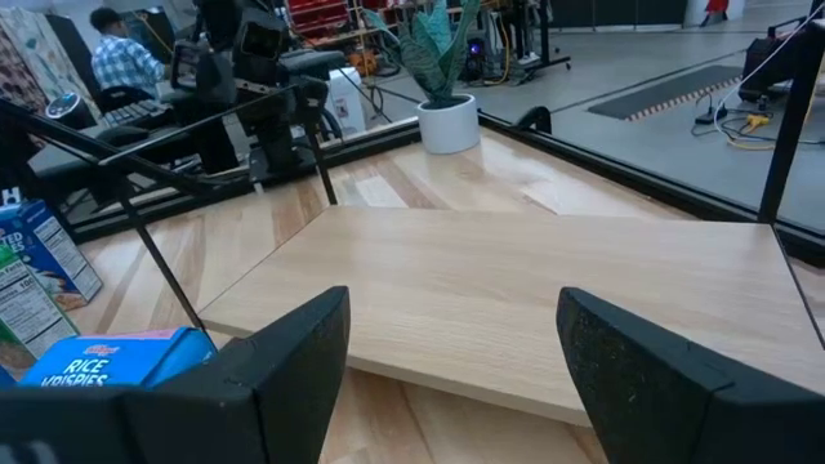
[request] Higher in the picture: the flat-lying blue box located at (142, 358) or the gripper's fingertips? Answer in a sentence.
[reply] The gripper's fingertips are higher in the picture.
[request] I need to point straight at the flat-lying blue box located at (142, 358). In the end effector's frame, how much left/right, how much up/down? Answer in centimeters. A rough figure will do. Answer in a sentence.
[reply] In the gripper frame, pointing the fingers straight at the flat-lying blue box located at (142, 358) calls for a shift of 13 cm left and 6 cm down.
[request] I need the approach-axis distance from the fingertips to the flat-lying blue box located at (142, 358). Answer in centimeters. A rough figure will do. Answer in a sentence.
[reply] The axial distance from the jaws to the flat-lying blue box located at (142, 358) is 5 cm.
